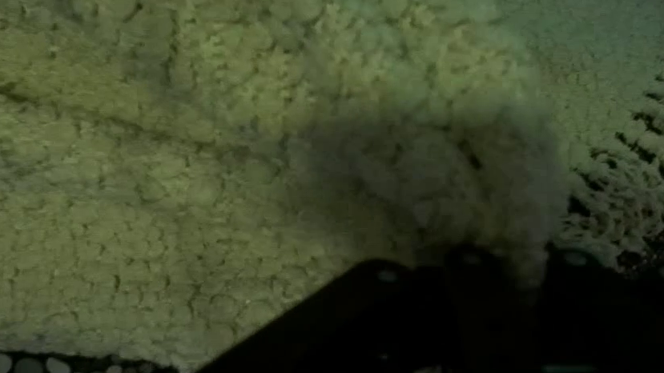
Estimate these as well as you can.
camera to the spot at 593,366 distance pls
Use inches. Estimated at 3.8 inches.
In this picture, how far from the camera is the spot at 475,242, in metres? 0.138 metres or so.
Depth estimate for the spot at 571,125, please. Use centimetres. It's roughly 53.0 centimetres from the lens.
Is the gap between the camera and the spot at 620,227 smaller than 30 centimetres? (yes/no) no
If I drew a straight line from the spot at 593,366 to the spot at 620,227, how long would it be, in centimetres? ~47.7 centimetres
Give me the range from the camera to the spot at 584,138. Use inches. It's roughly 20.9 inches from the lens.
